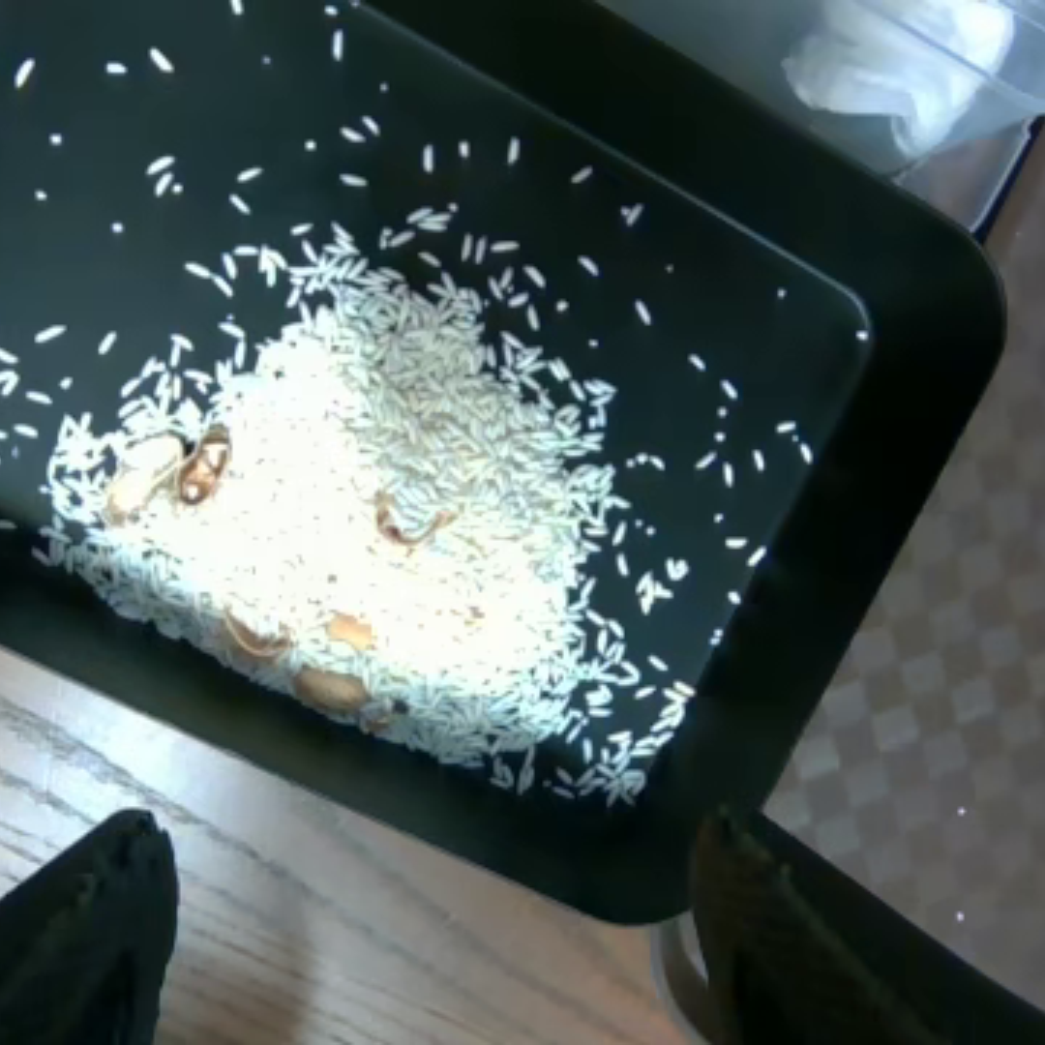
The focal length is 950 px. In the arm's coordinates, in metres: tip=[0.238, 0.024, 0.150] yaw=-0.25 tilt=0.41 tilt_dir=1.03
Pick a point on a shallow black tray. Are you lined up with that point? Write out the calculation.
Shallow black tray: at (924, 407)
Going straight down, the gripper lands at: (348, 612)
Gap right in the picture ~ 0.145 m
Gap up in the picture ~ 0.056 m
Picture right, in the arm's axes = (cos(yaw), sin(yaw)) = (cos(-0.25), sin(-0.25)) = (0.969, -0.247)
Picture up, in the arm's axes = (-sin(yaw), cos(yaw)) = (0.247, 0.969)
Move = gap right * picture right + gap up * picture up = 0.145 * (0.969, -0.247) + 0.056 * (0.247, 0.969) = (0.154, 0.018) m
Goal = tip + move = (0.238, 0.024) + (0.154, 0.018) = (0.392, 0.042) m
Distance to move = sqrt(0.154**2 + 0.018**2) = 0.155 m
Lined up (within 0.02 m)? 0.155 >= 0.02, so no
